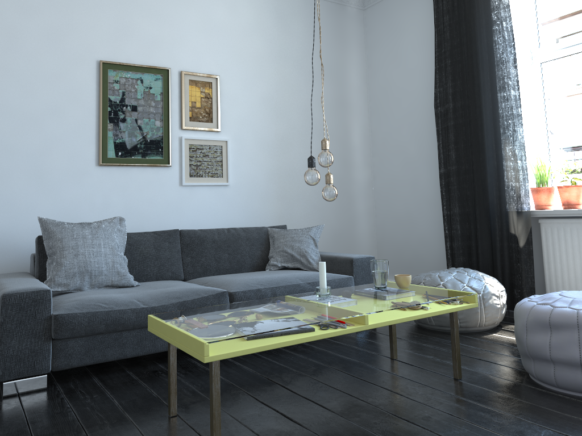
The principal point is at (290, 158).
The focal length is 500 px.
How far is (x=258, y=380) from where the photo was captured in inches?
97.0

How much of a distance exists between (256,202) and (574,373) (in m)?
2.84

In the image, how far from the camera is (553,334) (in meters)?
2.18

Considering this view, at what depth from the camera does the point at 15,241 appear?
3.41 m

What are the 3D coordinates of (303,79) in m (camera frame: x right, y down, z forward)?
(0.12, -0.77, 4.90)

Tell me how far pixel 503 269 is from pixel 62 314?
3.04 m

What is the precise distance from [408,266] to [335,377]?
2.51 metres

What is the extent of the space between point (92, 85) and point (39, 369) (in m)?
2.13

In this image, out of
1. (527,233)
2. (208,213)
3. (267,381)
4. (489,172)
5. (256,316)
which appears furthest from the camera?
(256,316)

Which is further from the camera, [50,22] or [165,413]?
[50,22]

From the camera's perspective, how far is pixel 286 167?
15.4ft

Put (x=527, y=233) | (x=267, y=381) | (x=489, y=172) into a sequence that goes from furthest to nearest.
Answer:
(x=489, y=172) > (x=527, y=233) > (x=267, y=381)

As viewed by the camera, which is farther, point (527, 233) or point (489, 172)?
point (489, 172)

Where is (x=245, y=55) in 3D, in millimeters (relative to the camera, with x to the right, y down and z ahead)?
(-418, -937, 4570)

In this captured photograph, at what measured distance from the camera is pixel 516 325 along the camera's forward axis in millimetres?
2375

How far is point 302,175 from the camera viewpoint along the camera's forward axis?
4.77 m

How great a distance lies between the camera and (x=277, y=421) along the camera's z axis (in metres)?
1.96

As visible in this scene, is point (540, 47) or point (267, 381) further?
point (540, 47)

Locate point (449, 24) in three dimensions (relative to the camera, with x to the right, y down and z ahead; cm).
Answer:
(136, -115, 429)

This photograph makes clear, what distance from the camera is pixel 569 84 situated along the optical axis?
405 centimetres

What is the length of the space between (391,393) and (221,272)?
180cm

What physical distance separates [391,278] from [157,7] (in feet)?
10.9

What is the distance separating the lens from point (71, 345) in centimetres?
249
